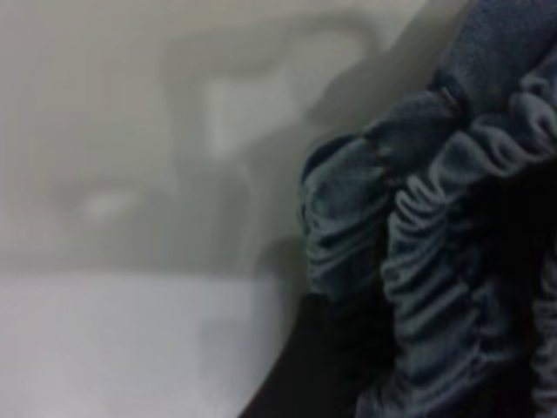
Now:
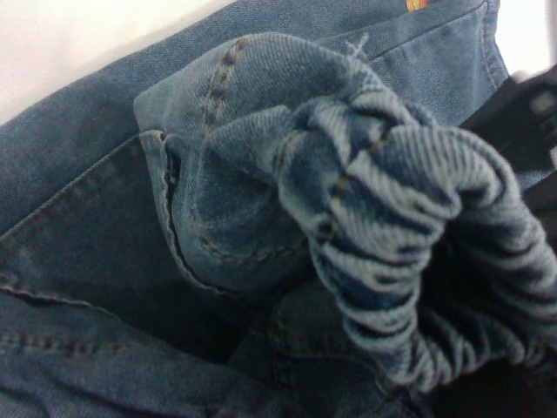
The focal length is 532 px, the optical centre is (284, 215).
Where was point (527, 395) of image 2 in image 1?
on the gripper
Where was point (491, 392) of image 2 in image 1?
on the gripper
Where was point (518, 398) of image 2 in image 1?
on the gripper
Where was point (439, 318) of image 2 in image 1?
on the gripper
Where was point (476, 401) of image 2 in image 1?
on the gripper
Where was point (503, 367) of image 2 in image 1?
on the gripper
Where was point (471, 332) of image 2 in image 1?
on the gripper
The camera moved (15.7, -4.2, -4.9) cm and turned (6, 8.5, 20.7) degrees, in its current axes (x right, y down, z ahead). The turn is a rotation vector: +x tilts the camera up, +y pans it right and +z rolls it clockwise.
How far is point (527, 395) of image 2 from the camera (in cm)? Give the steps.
Same point in image 1: it moves with the camera, so can't triangulate
Depth ≈ 8.6 cm
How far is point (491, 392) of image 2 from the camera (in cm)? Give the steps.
Same point in image 1: it moves with the camera, so can't triangulate
Depth ≈ 8.6 cm
